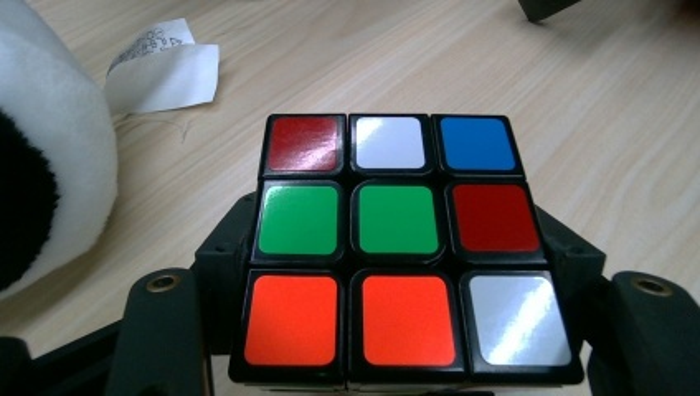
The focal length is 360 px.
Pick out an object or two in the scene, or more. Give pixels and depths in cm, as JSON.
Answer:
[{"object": "panda", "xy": [40, 157], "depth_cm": 10.4}, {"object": "cube", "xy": [400, 248], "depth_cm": 6.1}]

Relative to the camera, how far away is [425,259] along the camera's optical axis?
0.196ft

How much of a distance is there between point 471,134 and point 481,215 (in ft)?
0.06

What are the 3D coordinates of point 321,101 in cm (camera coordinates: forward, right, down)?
(18.6, -1.5, -5.0)

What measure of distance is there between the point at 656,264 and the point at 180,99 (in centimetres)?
22.4

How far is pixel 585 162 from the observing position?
0.528 feet

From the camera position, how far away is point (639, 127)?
0.17 m

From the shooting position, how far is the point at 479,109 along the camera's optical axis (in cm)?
18.0

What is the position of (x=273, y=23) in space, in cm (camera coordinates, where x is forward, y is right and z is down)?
(22.4, -4.8, -11.0)

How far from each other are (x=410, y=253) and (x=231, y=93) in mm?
165

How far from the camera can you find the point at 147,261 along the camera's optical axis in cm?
14.3

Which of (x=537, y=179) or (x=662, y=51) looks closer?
(x=537, y=179)

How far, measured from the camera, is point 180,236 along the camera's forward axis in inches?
5.82

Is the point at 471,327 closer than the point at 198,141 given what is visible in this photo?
Yes

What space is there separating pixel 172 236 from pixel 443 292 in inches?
5.00

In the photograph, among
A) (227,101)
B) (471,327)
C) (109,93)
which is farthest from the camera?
(227,101)

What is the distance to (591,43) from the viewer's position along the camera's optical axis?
205 millimetres

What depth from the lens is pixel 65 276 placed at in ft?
0.46
